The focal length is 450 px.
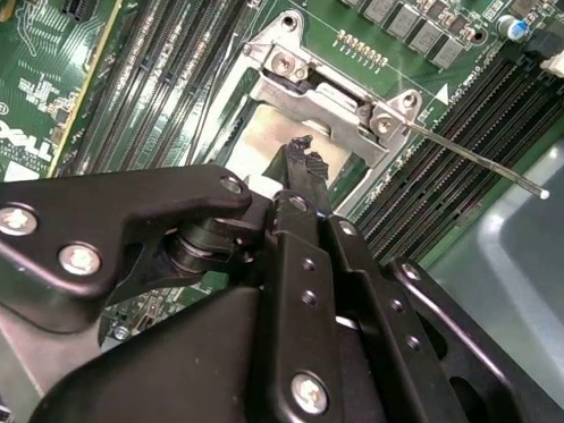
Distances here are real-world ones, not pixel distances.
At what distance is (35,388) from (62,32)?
143 millimetres

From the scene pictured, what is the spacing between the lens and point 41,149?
18.5 centimetres

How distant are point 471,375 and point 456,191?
0.350 ft

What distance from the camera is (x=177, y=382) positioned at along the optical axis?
64 millimetres

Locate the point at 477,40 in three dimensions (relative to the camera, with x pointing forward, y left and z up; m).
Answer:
(0.165, -0.072, 0.063)

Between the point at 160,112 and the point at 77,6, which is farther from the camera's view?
the point at 160,112

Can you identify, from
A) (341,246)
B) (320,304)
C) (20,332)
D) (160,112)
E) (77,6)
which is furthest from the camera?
(160,112)

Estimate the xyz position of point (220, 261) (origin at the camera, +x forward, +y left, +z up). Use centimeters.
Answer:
(11.4, 1.6, -1.3)

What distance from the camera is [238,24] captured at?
15.9 cm

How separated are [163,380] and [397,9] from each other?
0.142 metres

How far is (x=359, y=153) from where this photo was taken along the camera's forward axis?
179 mm

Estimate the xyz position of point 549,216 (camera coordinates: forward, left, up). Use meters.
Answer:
(0.183, -0.107, -0.002)

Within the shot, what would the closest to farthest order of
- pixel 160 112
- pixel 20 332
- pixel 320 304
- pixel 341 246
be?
pixel 20 332 → pixel 320 304 → pixel 341 246 → pixel 160 112

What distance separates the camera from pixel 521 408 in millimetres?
94

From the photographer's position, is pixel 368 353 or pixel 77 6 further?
pixel 77 6

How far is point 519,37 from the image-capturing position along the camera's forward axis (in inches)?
6.21

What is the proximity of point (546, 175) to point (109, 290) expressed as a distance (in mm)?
187

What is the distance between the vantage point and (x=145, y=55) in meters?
0.162

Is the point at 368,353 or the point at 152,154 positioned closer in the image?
the point at 368,353

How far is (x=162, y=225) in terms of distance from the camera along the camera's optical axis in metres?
0.096

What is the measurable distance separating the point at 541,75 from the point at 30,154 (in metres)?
0.202

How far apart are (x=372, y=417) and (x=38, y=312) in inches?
2.21

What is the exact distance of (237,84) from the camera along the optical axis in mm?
171
